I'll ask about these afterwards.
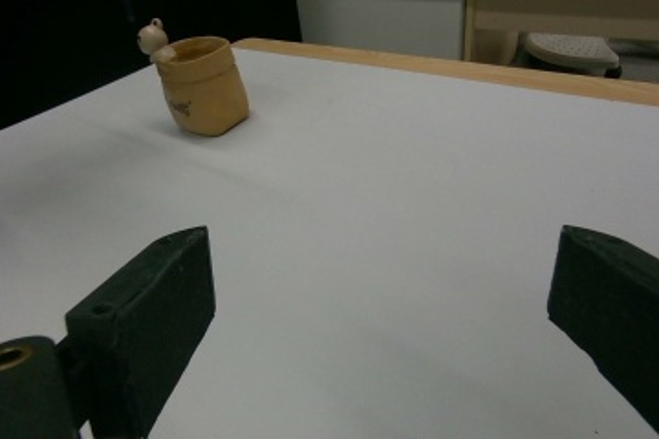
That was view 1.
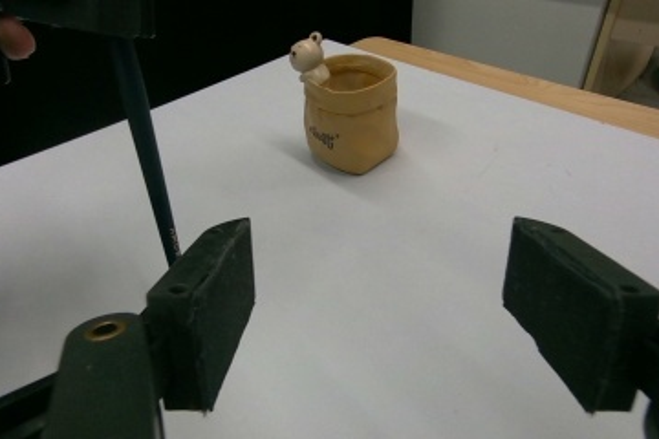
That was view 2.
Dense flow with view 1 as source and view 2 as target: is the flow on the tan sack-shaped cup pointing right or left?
right
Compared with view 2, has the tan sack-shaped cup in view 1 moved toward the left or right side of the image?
left
